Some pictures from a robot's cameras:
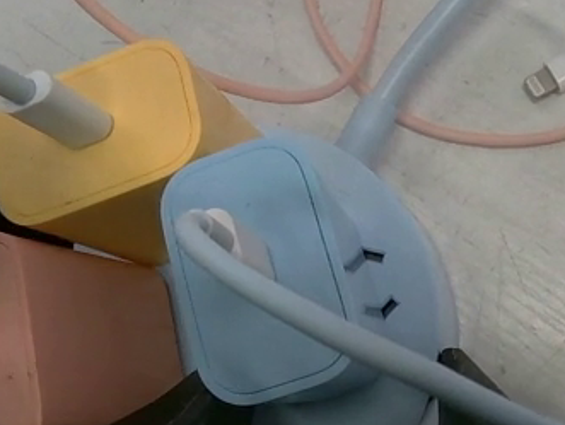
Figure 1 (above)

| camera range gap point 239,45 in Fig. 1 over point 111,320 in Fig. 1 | 5.5 cm |
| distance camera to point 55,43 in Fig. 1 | 21.8 cm |
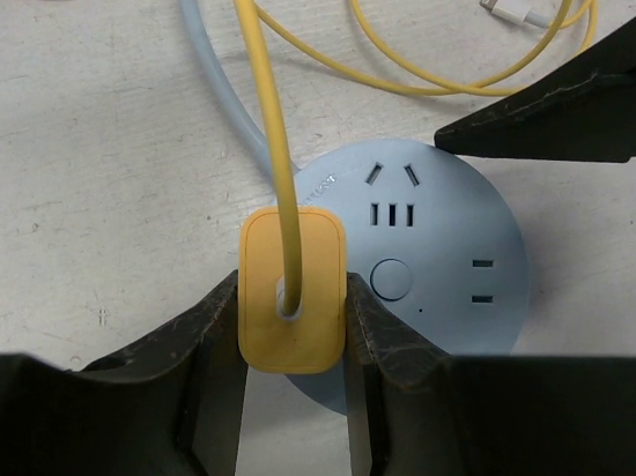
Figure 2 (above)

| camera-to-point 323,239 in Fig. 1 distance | 10.6 cm |
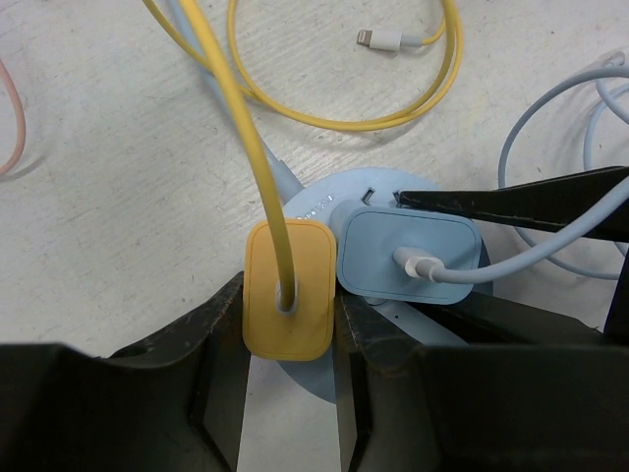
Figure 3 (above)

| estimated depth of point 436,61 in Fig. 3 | 18.8 cm |
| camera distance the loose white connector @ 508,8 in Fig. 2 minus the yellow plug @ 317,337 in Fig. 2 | 7.9 cm |
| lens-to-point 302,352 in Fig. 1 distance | 10.2 cm |
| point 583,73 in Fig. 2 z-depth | 10.9 cm |
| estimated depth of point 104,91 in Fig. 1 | 12.9 cm |
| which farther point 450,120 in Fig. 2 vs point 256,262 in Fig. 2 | point 450,120 in Fig. 2 |
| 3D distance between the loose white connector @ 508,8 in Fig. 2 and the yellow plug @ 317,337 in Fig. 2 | 17.1 cm |
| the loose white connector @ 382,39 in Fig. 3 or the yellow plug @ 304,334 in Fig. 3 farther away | the loose white connector |
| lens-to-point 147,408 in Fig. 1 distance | 10.4 cm |
